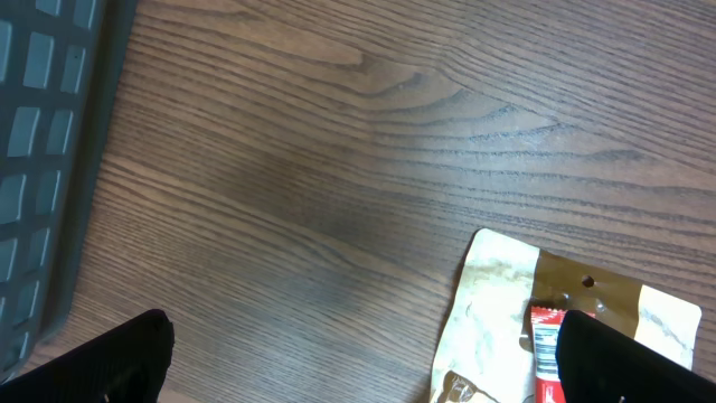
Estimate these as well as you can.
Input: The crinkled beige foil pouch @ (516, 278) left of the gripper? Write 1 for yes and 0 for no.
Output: 0
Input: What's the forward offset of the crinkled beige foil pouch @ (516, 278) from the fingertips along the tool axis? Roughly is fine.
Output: about 0.13 meters
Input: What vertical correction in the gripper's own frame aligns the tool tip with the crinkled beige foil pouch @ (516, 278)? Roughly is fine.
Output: down: 0.08 meters
